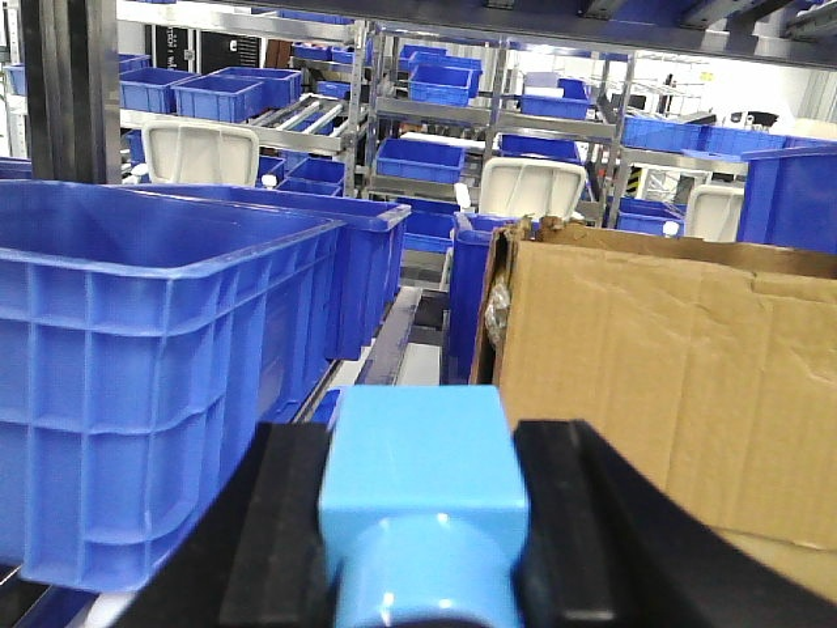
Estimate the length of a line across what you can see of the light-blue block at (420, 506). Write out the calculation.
Actual size ≈ 2.8 cm
Edge pixels: (319, 506), (527, 506)
Size in pixels = 527 - 319 = 208 px
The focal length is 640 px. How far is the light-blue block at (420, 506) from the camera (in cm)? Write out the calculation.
Distance from the camera = focal length * actual size / size in pixels = 640 * 2.8 / 208 = 8.6 cm
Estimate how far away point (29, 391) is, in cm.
29.8
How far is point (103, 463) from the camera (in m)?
0.31
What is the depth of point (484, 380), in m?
0.45
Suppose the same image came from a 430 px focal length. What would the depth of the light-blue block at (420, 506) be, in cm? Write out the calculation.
Distance from the camera = focal length * actual size / size in pixels = 430 * 2.8 / 208 = 5.8 cm
